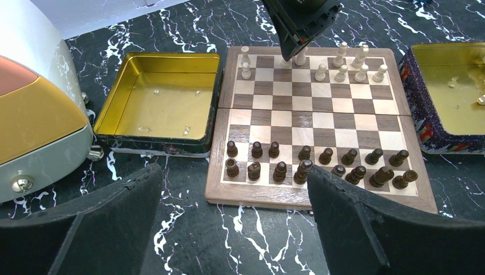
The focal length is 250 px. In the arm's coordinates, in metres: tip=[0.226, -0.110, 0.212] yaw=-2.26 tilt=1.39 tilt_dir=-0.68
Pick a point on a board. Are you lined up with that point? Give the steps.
Board: pixel (321, 120)
Going straight down, the gripper lands at: (245, 228)
Error right in the image: about 0.116 m
Error up in the image: about 0.147 m
Image right, in the arm's axes = (cos(yaw), sin(yaw)) = (cos(-2.26), sin(-2.26)) = (-0.636, -0.772)
Image up, in the arm's axes = (-sin(yaw), cos(yaw)) = (0.772, -0.636)
Move = error right * image right + error up * image up = 0.116 * (-0.636, -0.772) + 0.147 * (0.772, -0.636) = (0.040, -0.183) m
Target = tip + move = (0.226, -0.110) + (0.040, -0.183) = (0.266, -0.293) m
Length of the move = sqrt(0.040^2 + (-0.183)^2) = 0.187 m
Lined up (within 0.02 m)? 0.187 >= 0.02, so no
